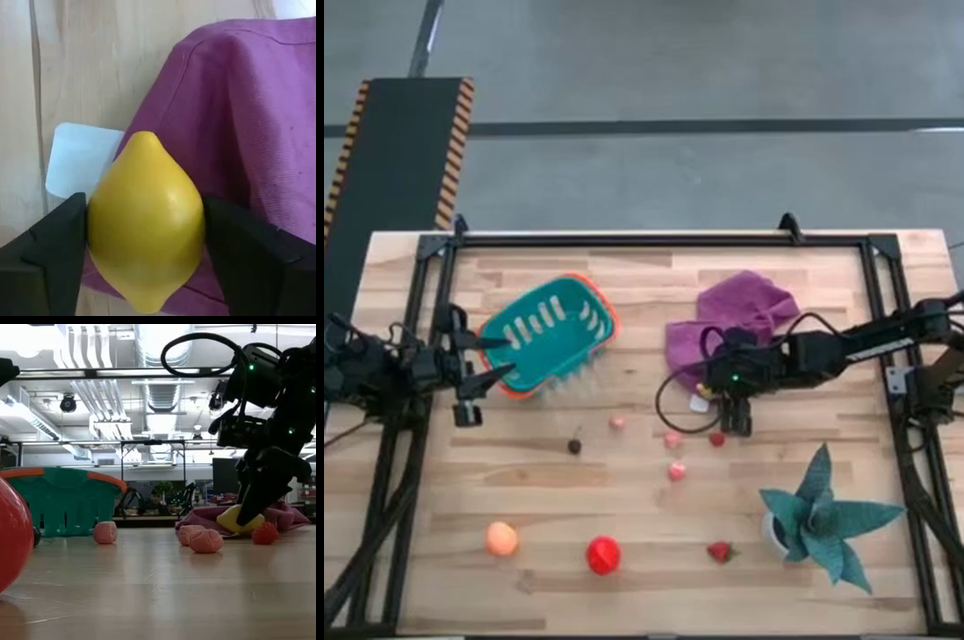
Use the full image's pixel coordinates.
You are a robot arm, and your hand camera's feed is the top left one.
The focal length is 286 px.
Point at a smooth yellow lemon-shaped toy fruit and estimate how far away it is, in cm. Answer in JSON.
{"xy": [146, 219], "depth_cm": 8.7}
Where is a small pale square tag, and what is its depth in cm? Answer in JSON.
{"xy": [79, 160], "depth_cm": 12.7}
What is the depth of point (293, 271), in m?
0.058
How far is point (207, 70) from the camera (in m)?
0.114
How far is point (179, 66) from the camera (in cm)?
11.8
